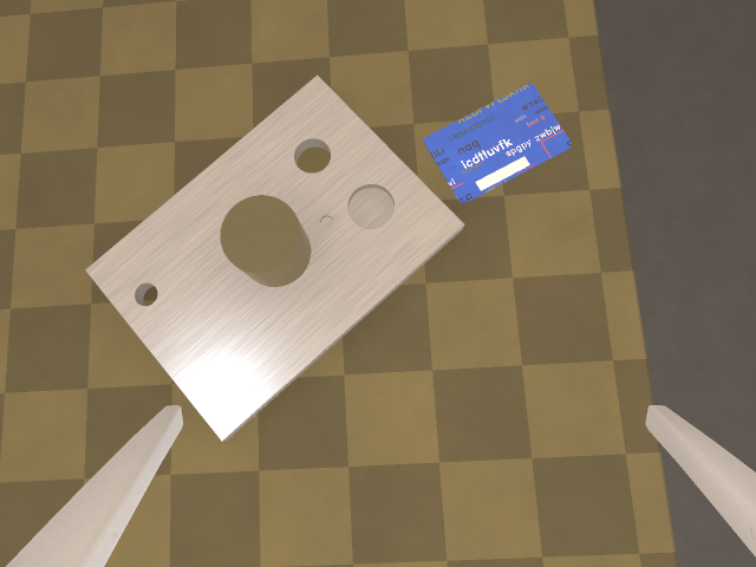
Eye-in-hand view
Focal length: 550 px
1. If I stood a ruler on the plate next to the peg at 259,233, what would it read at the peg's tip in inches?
1.7 in
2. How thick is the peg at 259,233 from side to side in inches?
1.8 in
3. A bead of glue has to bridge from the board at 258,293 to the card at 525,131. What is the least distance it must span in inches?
0.5 in
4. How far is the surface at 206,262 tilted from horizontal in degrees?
0°
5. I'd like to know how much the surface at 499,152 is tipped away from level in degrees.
0°
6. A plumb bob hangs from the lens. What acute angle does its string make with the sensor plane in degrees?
79°
